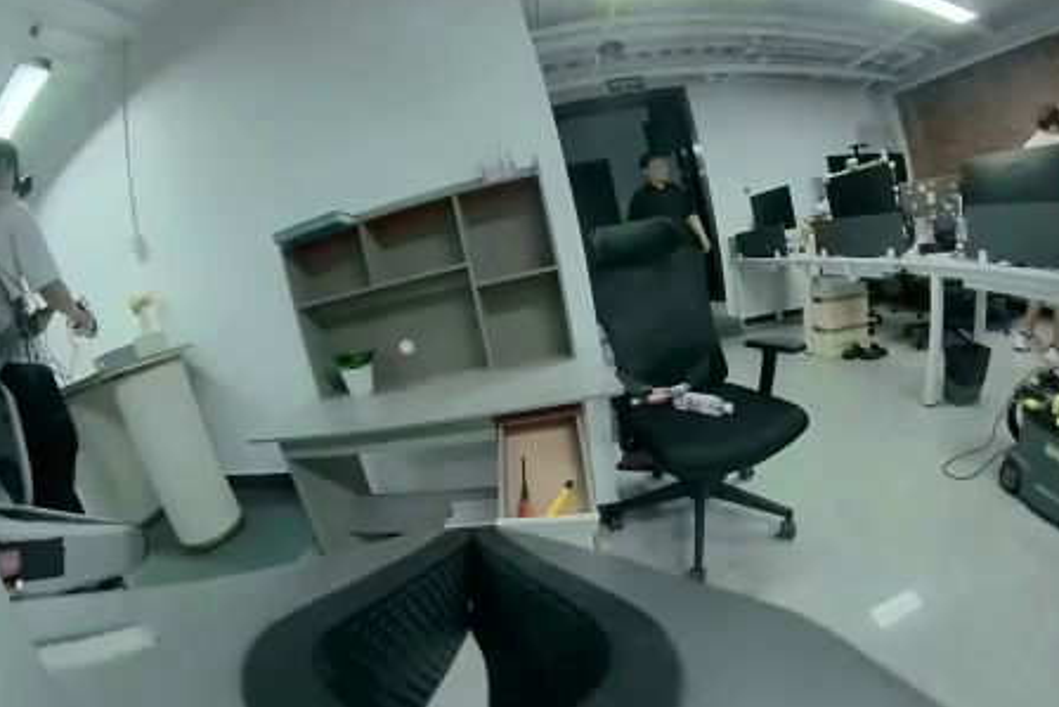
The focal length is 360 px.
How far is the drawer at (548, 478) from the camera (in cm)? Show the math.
Actual span ~ 20.4 cm
Endpoints: (499, 478), (589, 478)
Apparent span = 589 - 499 = 90 px
Depth = focal length * actual span / apparent span = 360 * 20.4 / 90 = 81.6 cm
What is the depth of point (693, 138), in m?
2.883
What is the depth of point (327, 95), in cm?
108.6
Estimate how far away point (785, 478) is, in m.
1.157
